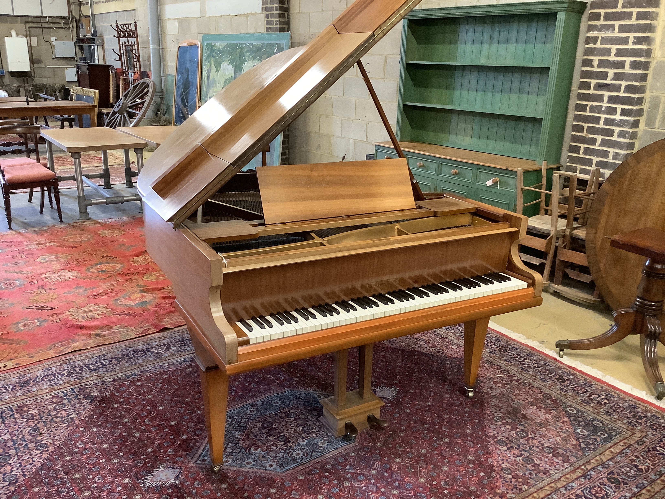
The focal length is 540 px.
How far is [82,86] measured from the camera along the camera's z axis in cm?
1086

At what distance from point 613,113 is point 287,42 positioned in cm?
371

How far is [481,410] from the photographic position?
246cm

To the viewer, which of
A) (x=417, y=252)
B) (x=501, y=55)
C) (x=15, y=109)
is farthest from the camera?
(x=15, y=109)

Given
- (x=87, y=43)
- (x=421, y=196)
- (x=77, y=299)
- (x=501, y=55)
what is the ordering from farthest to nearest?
(x=87, y=43) → (x=501, y=55) → (x=77, y=299) → (x=421, y=196)

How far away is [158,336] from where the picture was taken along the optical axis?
10.2ft

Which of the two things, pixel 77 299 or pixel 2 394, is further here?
pixel 77 299

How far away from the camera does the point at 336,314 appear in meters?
1.85

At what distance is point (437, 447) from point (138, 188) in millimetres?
1787

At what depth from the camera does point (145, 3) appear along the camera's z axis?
33.3ft

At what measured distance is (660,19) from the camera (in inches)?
129

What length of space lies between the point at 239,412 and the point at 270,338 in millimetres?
866

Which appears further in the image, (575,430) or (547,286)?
(547,286)

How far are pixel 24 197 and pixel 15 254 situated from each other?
6.99 ft

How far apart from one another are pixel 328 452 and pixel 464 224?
1122 millimetres

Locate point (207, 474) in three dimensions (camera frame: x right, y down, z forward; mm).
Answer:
(-465, 838, 2025)

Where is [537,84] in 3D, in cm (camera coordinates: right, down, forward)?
(154, -124, 408)

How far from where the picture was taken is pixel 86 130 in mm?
5762

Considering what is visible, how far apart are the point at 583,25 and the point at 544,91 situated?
20.1 inches

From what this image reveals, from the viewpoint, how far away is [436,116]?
16.3 ft

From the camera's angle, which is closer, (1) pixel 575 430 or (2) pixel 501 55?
(1) pixel 575 430

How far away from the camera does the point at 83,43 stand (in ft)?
42.0

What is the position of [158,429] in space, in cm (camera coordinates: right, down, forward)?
(-73, 76, 228)
